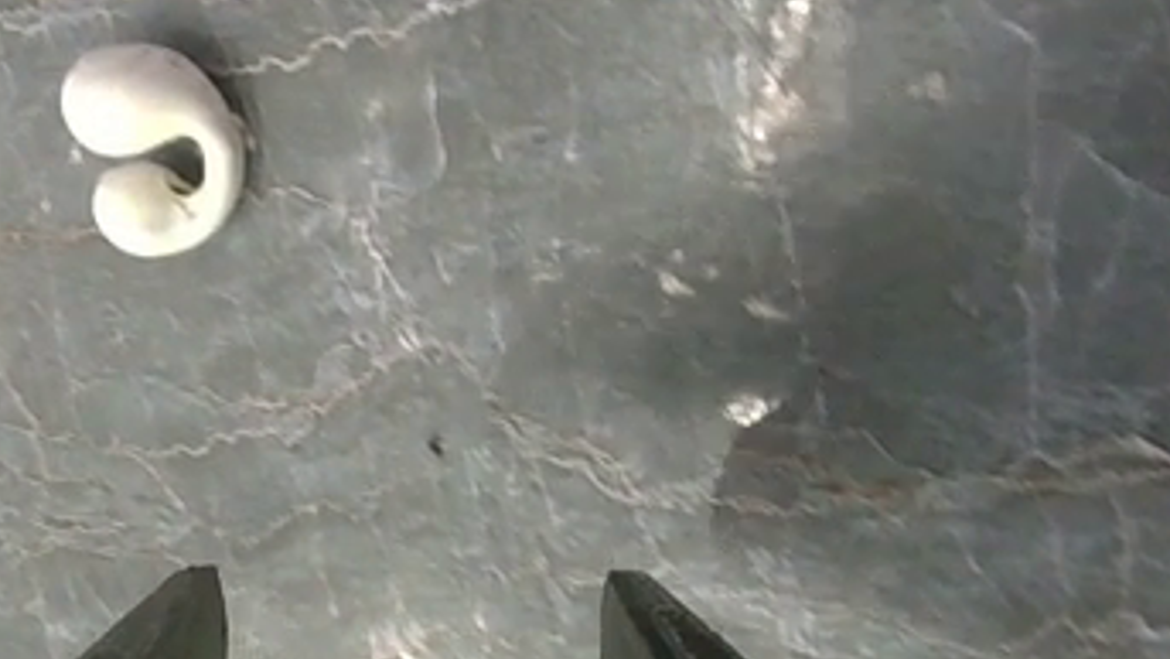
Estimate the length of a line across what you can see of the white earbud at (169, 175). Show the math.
Real size ~ 2.7 cm
Edge pixels: (129, 46), (192, 248)
Size in pixels = sqrt((192 - 129)**2 + (248 - 46)**2) = 212 px
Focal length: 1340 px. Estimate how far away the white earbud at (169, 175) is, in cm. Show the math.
Depth = focal length * real size / size in pixels = 1340 * 2.7 / 212 = 17.1 cm
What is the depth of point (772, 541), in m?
0.15
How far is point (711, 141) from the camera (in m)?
0.14
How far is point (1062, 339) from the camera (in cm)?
12.4
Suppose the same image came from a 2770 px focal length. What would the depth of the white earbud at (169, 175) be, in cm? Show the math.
Depth = focal length * real size / size in pixels = 2770 * 2.7 / 212 = 35.3 cm
